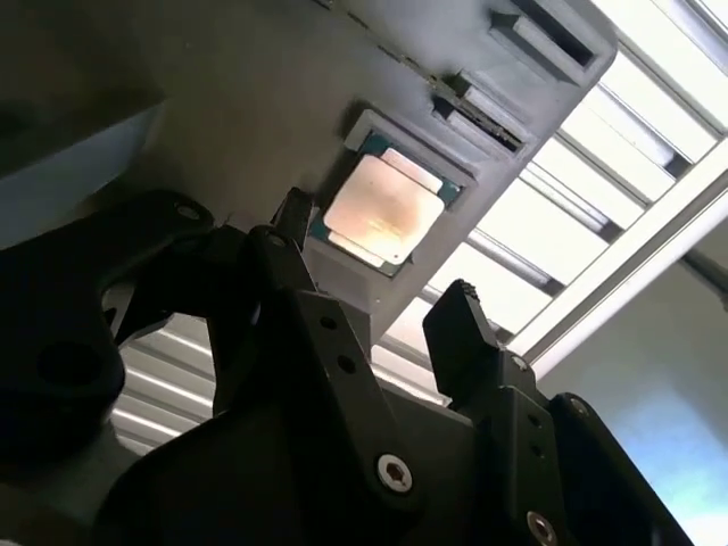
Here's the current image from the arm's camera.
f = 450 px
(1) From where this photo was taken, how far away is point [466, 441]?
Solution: Approximately 8.7 cm.
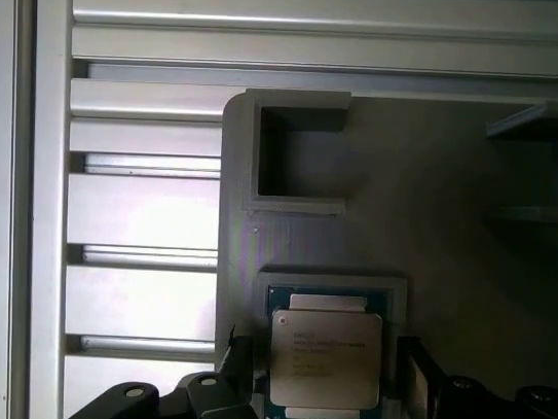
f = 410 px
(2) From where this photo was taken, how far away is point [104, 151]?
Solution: Approximately 17.7 cm.
